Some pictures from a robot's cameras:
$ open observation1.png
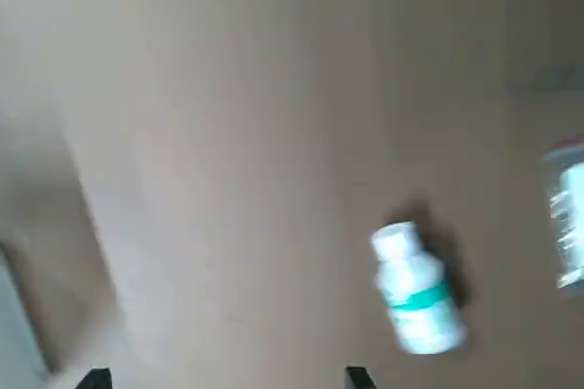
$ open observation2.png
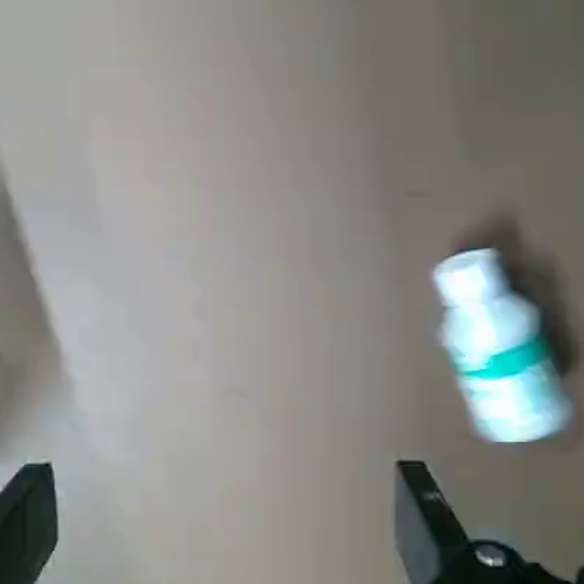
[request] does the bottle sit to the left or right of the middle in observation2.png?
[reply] Right.
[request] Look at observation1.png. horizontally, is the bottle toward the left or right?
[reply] Right.
